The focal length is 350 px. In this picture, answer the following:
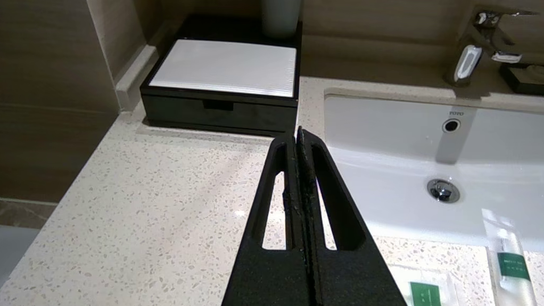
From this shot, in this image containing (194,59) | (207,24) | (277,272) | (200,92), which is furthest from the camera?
(207,24)

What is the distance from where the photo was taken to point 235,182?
434 mm

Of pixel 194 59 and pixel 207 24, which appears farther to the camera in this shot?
pixel 207 24

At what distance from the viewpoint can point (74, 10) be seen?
1.384 ft

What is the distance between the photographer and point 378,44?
2.163 feet

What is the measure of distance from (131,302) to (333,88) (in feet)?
1.50

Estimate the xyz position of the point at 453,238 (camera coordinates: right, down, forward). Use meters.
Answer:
(0.295, 0.139, 0.556)

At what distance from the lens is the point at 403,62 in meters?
0.67

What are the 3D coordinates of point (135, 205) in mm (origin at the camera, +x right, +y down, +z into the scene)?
(-160, 62, 400)

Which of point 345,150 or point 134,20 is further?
point 345,150

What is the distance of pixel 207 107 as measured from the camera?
47.2cm

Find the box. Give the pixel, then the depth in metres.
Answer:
[221, 87], 0.468 metres

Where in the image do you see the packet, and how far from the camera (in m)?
(427,299), 0.326 m

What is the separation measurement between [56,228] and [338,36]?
1.836 feet

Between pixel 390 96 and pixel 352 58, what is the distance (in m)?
0.12

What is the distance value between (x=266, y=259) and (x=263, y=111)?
0.40m

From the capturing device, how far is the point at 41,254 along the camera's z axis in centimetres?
35.0

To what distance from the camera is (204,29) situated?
604mm

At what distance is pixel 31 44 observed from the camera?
0.46 metres
